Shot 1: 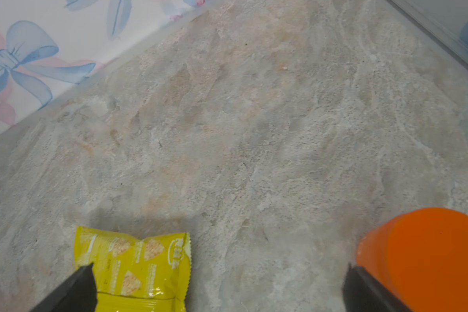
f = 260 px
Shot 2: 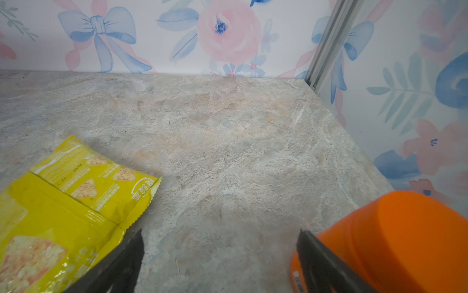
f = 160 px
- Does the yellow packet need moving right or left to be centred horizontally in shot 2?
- right
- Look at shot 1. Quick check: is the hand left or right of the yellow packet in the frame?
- right
